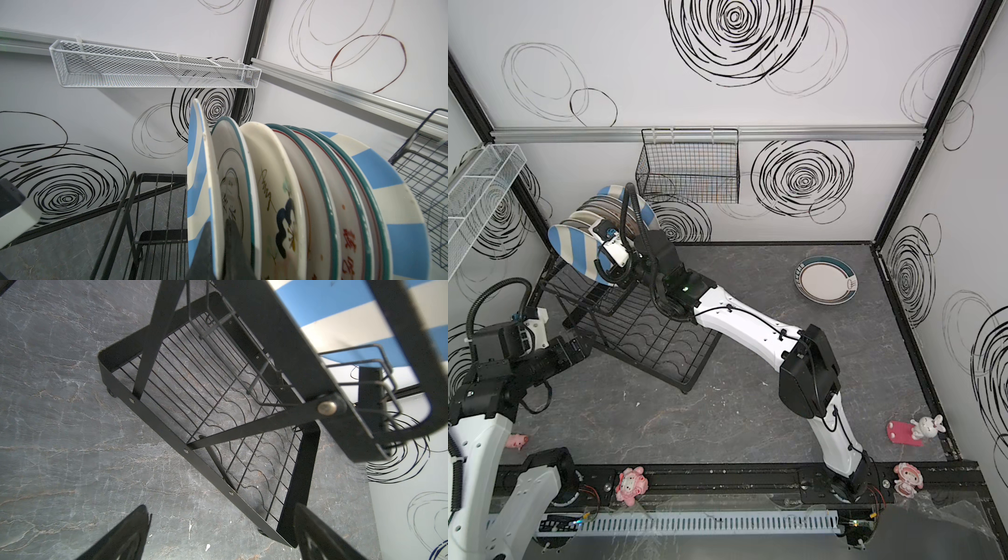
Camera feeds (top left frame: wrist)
**Find the difference in distance from the camera, the surface at (403, 74) versus the surface at (235, 217). Use centimeters.**
Just about 16.2 centimetres.

**how far the surface at (403, 74) from the surface at (36, 260)
Use centimeters.**
Around 80.7 centimetres, point to point.

**Quick check: how far is the surface at (272, 244) from the surface at (398, 70), in centimeters?**
Around 38.9 centimetres.

**Can you tell how far the surface at (355, 30) is from the camera, in centimeters?**
The camera is 33.0 centimetres from the surface at (355, 30).

**How far away from the viewer does the surface at (198, 49) sit, in centimeters?**
I'd estimate 43.5 centimetres.

**Depth of the surface at (36, 260) from the viewer, in centimeters?**
About 33.4 centimetres.

